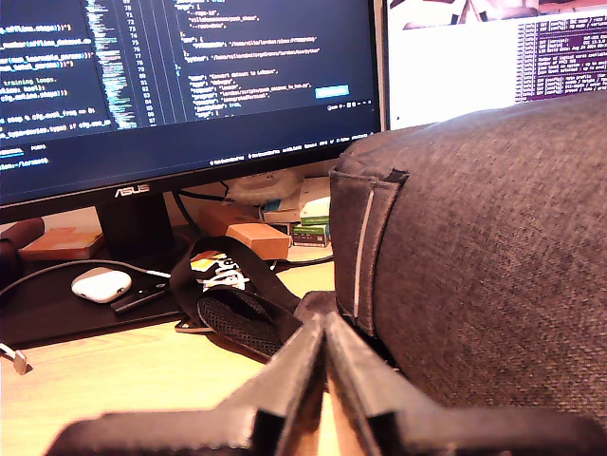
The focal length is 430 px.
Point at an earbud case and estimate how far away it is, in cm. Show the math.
Position in the image: (99, 282)
Edges: (71, 285), (131, 285)
Apparent span = 131 - 71 = 60 px
Real span: about 7.4 cm
Distance from the camera = focal length * real span / apparent span = 430 * 7.4 / 60 = 53.0 cm
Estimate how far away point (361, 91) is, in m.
0.526
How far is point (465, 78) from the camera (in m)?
0.545
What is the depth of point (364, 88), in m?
0.527
